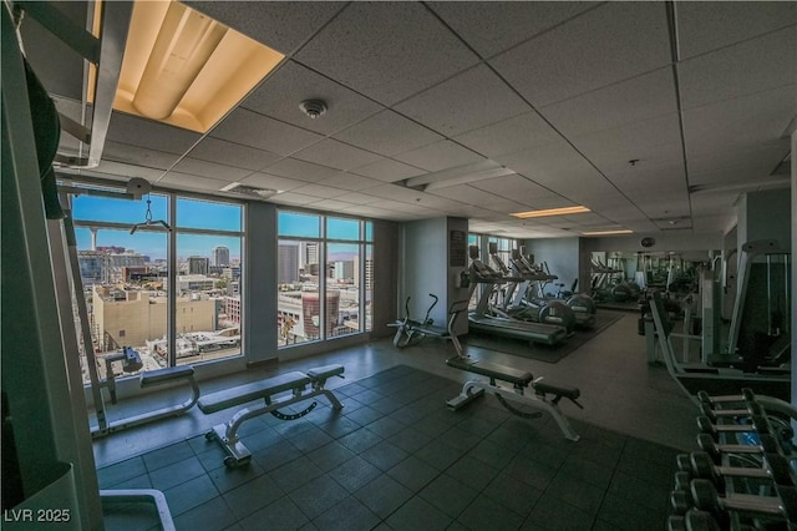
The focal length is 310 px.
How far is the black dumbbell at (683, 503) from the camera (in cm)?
118.9
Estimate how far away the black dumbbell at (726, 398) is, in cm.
189.2
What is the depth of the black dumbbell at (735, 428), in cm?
167.9
